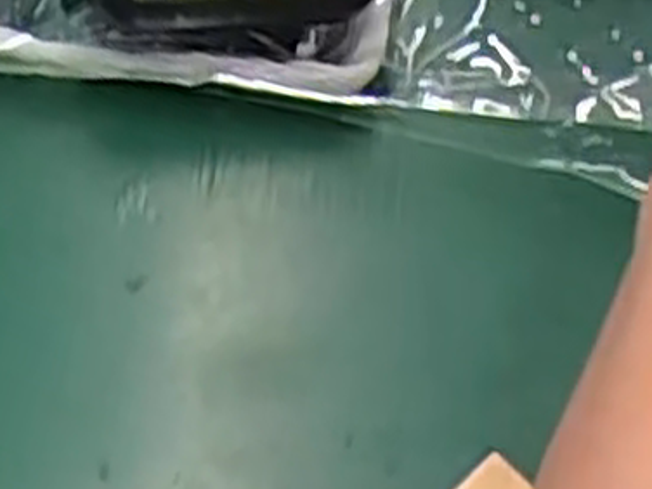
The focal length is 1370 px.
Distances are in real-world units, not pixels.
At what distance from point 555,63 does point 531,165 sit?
19 mm

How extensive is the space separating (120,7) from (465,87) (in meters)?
0.052

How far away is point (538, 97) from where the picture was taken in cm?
20.0

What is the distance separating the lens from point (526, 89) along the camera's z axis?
7.90 inches

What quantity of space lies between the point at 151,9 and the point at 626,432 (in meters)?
0.102

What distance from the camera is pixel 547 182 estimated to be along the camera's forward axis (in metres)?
0.193

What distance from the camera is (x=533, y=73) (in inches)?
7.96

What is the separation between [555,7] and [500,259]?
0.137ft

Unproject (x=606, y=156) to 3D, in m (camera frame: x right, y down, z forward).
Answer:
(0.038, -0.012, 0.191)

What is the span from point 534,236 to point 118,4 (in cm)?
6.7

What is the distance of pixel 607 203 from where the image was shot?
19.0 centimetres

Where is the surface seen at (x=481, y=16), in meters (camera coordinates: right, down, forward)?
(0.023, -0.034, 0.205)

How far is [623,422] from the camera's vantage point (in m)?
0.117

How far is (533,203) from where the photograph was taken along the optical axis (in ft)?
0.636

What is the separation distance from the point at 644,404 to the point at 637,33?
103mm

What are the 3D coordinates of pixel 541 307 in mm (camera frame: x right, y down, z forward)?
(29, 9, 191)

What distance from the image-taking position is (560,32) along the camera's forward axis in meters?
0.206

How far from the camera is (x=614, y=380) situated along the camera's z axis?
11.9 centimetres
